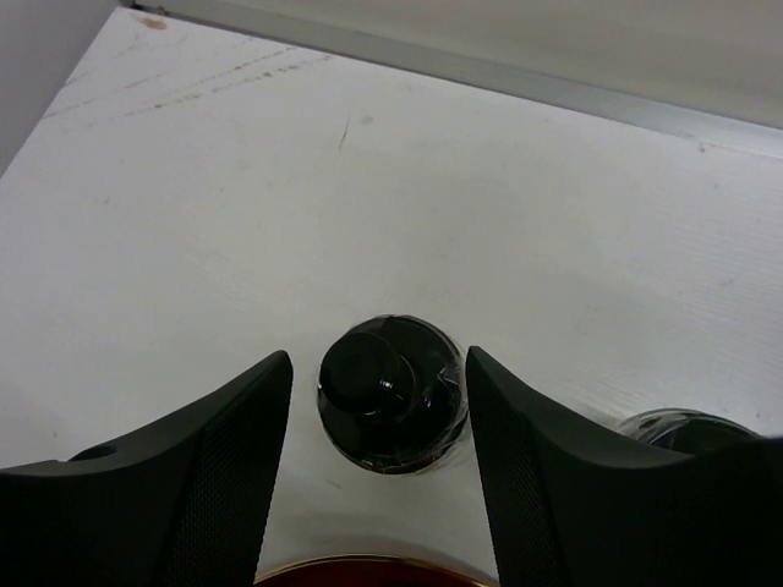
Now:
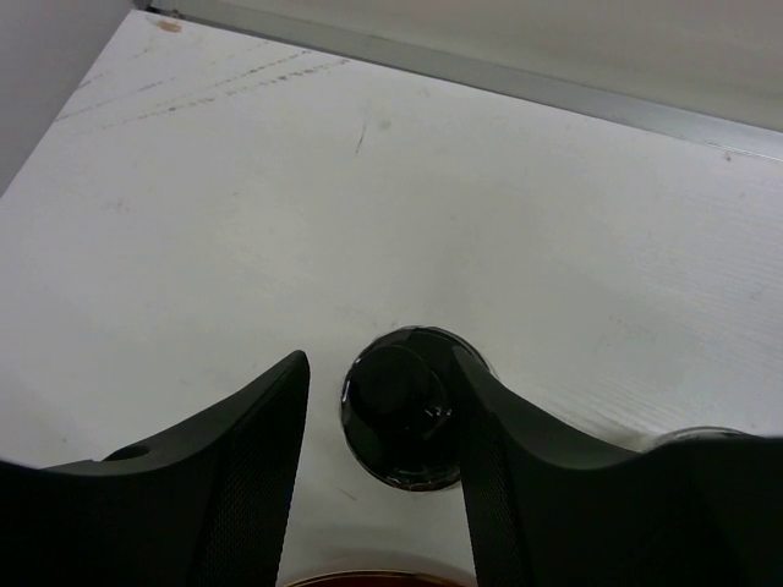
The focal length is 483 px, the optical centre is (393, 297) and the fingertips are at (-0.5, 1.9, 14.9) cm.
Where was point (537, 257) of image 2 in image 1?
[515, 250]
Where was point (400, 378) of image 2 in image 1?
[369, 363]
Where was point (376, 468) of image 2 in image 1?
[352, 453]
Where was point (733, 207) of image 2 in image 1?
[706, 197]
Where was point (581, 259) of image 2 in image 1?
[558, 251]
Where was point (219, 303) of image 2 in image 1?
[208, 301]
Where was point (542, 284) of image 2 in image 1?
[520, 276]
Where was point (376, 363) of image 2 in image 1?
[345, 349]
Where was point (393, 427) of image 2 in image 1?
[364, 411]
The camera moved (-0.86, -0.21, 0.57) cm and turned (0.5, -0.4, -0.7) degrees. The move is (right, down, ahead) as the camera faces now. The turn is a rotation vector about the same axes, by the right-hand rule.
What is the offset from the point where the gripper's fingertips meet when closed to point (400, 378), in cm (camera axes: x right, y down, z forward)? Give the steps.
Match in image 1: (369, 363)
Lens distortion: small
Corrected for the turn = (369, 363) rotated by (-0.5, 0.4, 0.7) degrees = (372, 367)
Disparity in x = 372 - 400 = -28 px
Pixels from centre = 372 - 393 = -21 px
Depth = (focal length × move right - pixels from centre × move ahead) / disparity = (483 × (-0.86) - (-21) × 0.57) / (-28) = (-415.38 - (-11.97)) / (-28) = -403.41 / (-28) = 14.4 cm
Right of the camera = (x - centre x) × depth / focal length = (400 - 393) × 14.4 / 483 = 0.2 cm
Down from the camera = (y - centre y) × depth / focal length = (378 - 297) × 14.4 / 483 = 2.4 cm
From the fingertips = (right, down, depth) - fingertips = (0.2, 2.4, 14.4) - (-0.5, 1.9, 14.9) = (0.7, 0.5, -0.5) cm
Between the fingers? yes
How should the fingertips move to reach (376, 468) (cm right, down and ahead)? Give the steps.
Match in image 1: (352, 453)
Lens distortion: small
Corrected for the turn = (352, 453) rotated by (-0.5, 0.4, 0.7) degrees = (353, 457)
Disparity in x = 353 - 376 = -23 px
Pixels from centre = 353 - 393 = -40 px
Depth = (focal length × move right - pixels from centre × move ahead) / disparity = (483 × (-0.86) - (-40) × 0.57) / (-23) = (-415.38 - (-22.8)) / (-23) = -392.58 / (-23) = 17.1 cm
Right of the camera = (x - centre x) × depth / focal length = (376 - 393) × 17.1 / 483 = -0.6 cm
Down from the camera = (y - centre y) × depth / focal length = (468 - 297) × 17.1 / 483 = 6.1 cm
From the fingertips = (right, down, depth) - fingertips = (-0.6, 6.1, 17.1) - (-0.5, 1.9, 14.9) = (-0.1, 4.2, 2.2) cm
Between the fingers? no
